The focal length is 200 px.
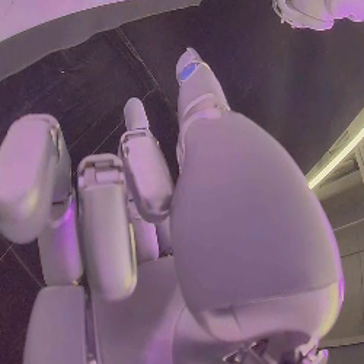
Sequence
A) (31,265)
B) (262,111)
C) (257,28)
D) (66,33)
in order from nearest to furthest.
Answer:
(66,33) < (31,265) < (257,28) < (262,111)

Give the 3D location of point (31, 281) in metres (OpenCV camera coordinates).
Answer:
(-0.524, 0.303, 0.560)

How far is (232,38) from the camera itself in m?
0.76

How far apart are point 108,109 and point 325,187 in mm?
3045

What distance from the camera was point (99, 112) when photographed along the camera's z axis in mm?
731

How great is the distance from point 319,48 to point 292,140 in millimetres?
458

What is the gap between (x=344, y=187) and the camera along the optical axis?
2260 millimetres

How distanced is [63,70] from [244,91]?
0.82m

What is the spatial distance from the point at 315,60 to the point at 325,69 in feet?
0.24

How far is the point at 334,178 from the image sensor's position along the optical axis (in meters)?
2.43

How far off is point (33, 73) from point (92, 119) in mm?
277

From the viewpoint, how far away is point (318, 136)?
97.7 centimetres

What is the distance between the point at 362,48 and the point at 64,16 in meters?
1.19

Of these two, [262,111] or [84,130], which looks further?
[262,111]

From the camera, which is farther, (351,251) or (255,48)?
(351,251)

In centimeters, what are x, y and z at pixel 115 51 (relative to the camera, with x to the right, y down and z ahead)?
(-31.1, -46.4, 78.0)

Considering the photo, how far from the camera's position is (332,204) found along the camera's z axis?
2.33 meters

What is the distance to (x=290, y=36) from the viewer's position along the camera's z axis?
69.3cm

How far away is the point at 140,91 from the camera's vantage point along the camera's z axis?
85.9cm

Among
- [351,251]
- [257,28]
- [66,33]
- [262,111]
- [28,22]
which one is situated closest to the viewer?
[28,22]

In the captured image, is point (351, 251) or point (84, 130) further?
point (351, 251)

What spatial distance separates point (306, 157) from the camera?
1.09 m

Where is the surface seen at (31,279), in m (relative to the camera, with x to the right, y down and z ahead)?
(-0.522, 0.293, 0.559)
